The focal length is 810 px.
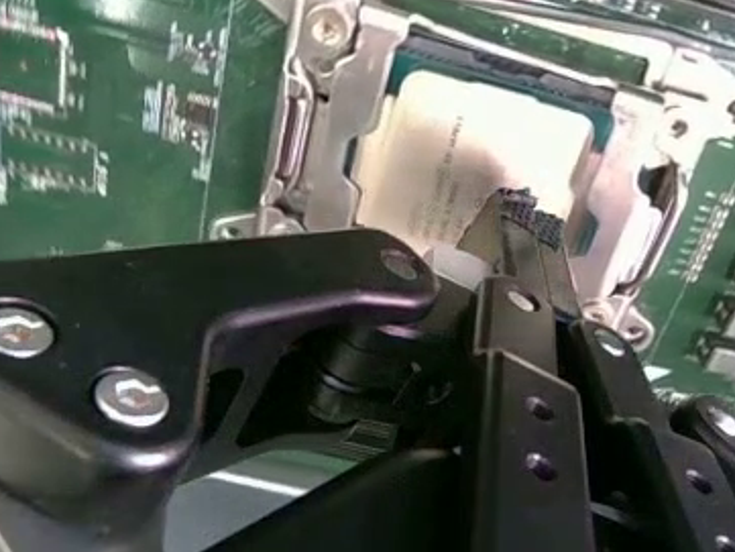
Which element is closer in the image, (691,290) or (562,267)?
(562,267)

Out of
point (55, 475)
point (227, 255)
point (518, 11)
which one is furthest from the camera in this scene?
point (518, 11)

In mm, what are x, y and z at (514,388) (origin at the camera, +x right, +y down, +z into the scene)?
(18, 13, 96)

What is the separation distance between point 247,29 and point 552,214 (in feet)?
0.23

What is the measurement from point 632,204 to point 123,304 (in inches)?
4.09

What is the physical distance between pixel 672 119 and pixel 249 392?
0.10m

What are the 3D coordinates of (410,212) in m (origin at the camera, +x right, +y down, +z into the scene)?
(0.009, -0.013, 0.166)

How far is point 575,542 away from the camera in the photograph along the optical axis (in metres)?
0.07

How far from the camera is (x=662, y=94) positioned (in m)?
0.15

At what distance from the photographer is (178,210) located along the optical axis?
180 mm

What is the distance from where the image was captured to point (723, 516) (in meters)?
0.09

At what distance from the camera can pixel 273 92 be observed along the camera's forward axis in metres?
0.16

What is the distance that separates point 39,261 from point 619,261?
11.2 cm

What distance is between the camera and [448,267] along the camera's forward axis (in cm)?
13.5

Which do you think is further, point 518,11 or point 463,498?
point 518,11

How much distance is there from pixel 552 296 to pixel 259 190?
70mm

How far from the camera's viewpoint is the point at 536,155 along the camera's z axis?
0.512ft

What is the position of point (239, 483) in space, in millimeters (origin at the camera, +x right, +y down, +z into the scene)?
(-34, 56, 220)

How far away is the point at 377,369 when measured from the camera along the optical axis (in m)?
0.11

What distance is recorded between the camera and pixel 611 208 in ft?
0.51

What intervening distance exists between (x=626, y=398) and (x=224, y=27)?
0.338ft

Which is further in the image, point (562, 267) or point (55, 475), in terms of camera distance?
point (562, 267)

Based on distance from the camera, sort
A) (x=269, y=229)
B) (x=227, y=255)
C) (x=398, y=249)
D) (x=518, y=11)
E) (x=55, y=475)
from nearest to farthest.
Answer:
(x=55, y=475)
(x=227, y=255)
(x=398, y=249)
(x=518, y=11)
(x=269, y=229)
